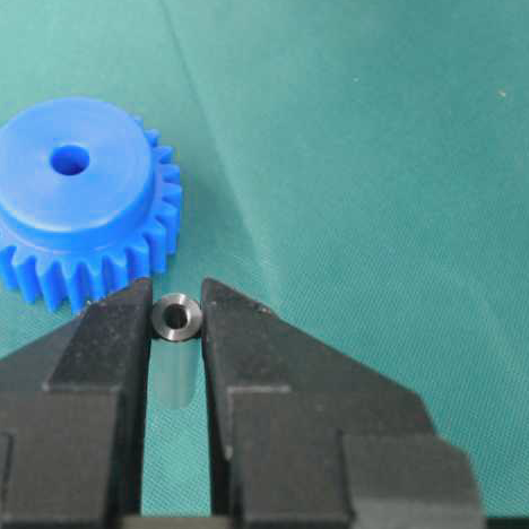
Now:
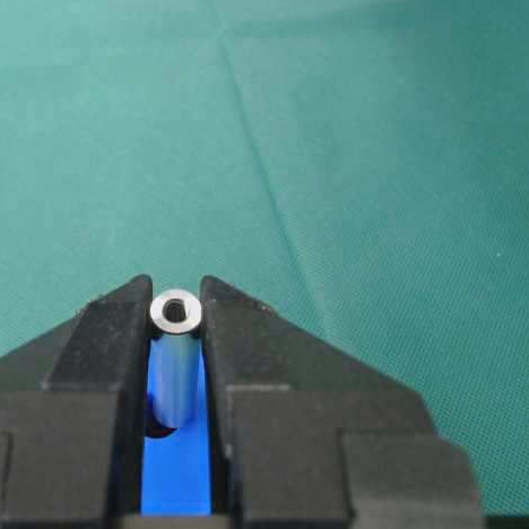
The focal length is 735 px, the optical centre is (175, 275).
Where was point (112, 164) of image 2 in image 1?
[43, 15]
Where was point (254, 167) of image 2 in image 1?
[162, 18]
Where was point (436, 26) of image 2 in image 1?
out of view
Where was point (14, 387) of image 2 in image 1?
on the gripper
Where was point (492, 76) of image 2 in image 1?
out of view
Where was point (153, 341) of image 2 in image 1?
moved
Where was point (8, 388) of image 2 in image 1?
on the gripper
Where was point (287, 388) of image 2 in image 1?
on the gripper
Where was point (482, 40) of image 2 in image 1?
out of view
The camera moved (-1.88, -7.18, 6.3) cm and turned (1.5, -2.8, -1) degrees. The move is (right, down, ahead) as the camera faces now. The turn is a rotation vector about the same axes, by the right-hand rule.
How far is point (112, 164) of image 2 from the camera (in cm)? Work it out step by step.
Match in image 1: (43, 15)
Lens distortion: small
With the camera's turn undone = (43, 15) rotated by (-1.5, 2.8, 1) degrees = (85, 36)
Shift in y = 36 − 164 = -128 px
Pixels from centre = 36 − 275 = -239 px
Depth = (focal length × move down − pixels from centre × move ahead) / shift = (735 × (-7.18) − (-239) × 6.3) / (-128) = (-5277.3 − (-1505.7)) / (-128) = -3771.6 / (-128) = 29.5 cm
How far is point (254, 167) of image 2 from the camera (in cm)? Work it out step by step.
Match in image 1: (162, 18)
Lens distortion: small
With the camera's turn undone = (162, 18) rotated by (-1.5, 2.8, 1) degrees = (202, 39)
Shift in y = 39 − 167 = -128 px
Pixels from centre = 39 − 275 = -236 px
Depth = (focal length × move down − pixels from centre × move ahead) / shift = (735 × (-7.18) − (-236) × 6.3) / (-128) = (-5277.3 − (-1486.8)) / (-128) = -3790.5 / (-128) = 29.6 cm
